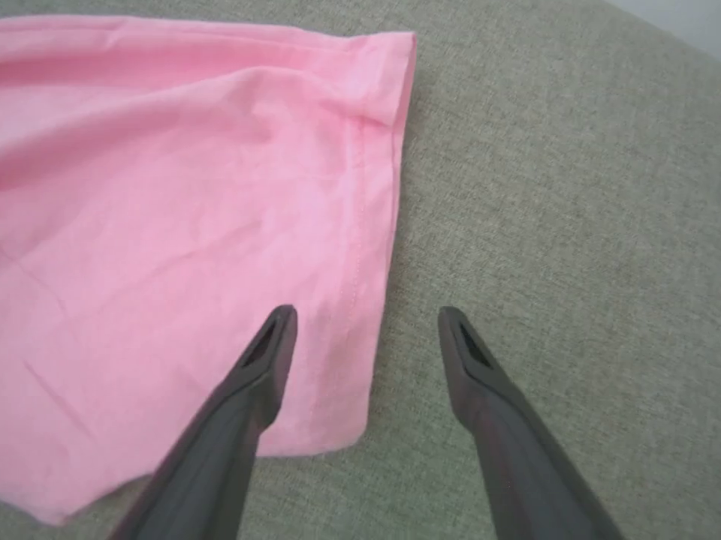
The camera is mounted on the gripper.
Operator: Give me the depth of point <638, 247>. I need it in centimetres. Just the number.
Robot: 15.7
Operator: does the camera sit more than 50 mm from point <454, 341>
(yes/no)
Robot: Yes
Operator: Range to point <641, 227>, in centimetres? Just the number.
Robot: 16.0
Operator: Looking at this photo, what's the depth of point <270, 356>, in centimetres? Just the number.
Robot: 8.6
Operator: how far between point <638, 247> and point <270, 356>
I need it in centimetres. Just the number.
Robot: 16.2
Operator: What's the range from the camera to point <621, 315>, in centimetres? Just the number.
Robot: 14.8
